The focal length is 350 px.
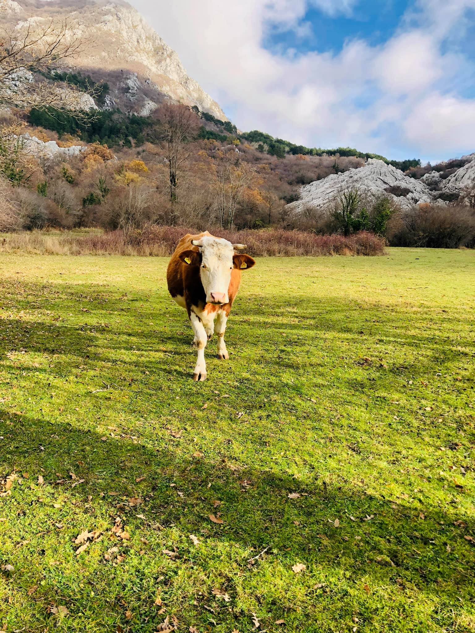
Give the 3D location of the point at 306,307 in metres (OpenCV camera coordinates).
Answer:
(2.27, -0.31, 11.30)

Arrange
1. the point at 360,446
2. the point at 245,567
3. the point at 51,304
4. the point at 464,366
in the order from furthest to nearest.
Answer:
the point at 51,304 → the point at 464,366 → the point at 360,446 → the point at 245,567

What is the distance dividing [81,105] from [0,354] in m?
7.10

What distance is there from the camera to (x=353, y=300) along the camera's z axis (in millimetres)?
12398

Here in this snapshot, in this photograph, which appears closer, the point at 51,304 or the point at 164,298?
the point at 51,304

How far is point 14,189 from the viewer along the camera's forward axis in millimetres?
37250

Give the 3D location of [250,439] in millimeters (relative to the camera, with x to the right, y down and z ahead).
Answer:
(157, 1462, 4121)

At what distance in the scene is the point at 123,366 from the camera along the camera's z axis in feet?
19.9

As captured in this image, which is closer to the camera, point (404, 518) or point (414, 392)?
point (404, 518)

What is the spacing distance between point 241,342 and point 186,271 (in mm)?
2348

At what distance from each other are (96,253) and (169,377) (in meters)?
21.9

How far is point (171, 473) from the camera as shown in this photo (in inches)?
136

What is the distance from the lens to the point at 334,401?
16.9 ft

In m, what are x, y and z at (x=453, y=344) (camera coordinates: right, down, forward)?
(4.85, 0.63, 7.76)

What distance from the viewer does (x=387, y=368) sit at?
6465 mm

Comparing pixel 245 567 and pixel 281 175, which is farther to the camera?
pixel 281 175

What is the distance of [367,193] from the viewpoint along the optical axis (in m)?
49.2

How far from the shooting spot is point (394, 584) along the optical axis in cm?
243

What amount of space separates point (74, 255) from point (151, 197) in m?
15.1

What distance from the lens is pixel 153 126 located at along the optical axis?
231ft

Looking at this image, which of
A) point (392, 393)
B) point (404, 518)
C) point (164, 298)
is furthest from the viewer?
point (164, 298)

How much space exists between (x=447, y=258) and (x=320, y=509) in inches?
1234

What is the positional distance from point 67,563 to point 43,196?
49171 millimetres
